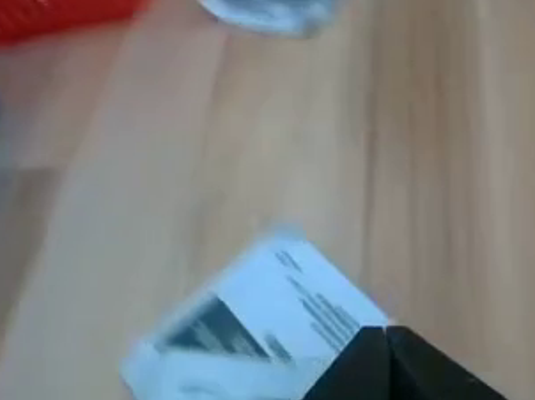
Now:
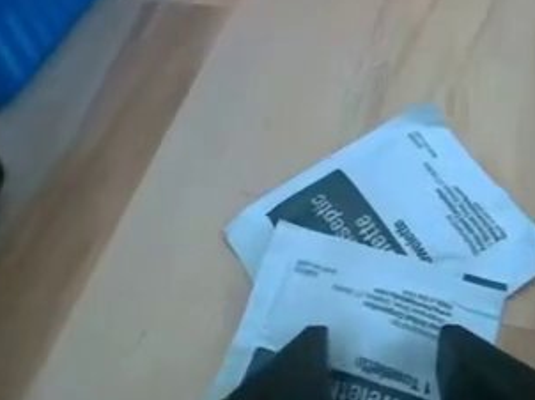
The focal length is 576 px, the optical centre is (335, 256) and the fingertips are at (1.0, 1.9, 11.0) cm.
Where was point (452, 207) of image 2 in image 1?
[315, 315]
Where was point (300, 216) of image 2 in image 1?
[184, 341]
